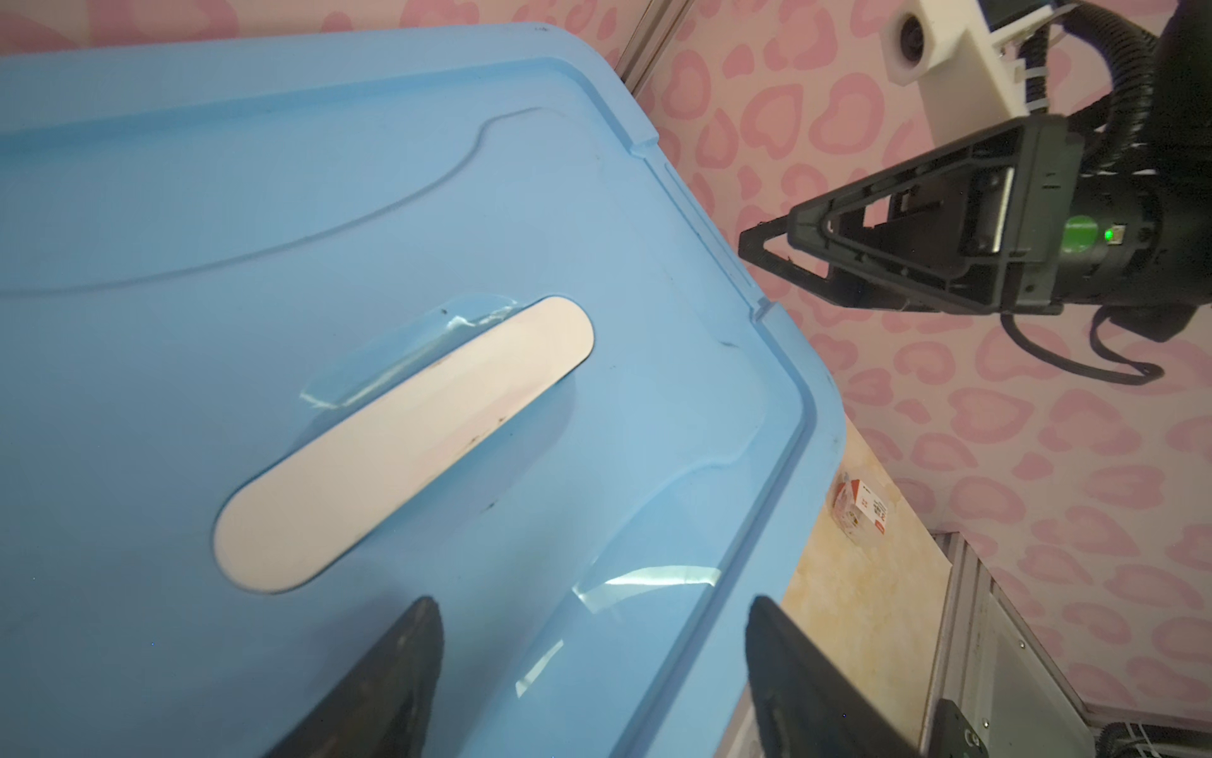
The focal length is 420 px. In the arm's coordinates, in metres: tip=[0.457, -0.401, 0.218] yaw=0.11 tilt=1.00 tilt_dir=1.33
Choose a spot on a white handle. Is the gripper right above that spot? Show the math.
White handle: at (405, 440)
Spot straight below the gripper: (543, 618)
Error right in the picture ≈ -0.042 m
Error up in the picture ≈ 0.040 m
Picture right, in the arm's axes = (cos(yaw), sin(yaw)) = (cos(0.11), sin(0.11)) = (0.994, 0.110)
Picture up, in the arm's axes = (-sin(yaw), cos(yaw)) = (-0.110, 0.994)
Move = error right * picture right + error up * picture up = -0.042 * (0.994, 0.110) + 0.040 * (-0.110, 0.994) = (-0.046, 0.035) m
Target = tip + move = (0.457, -0.401) + (-0.046, 0.035) = (0.411, -0.366) m
Distance to move = sqrt((-0.046)^2 + 0.035^2) = 0.058 m
Lined up (within 0.02 m)? 0.058 >= 0.02, so no
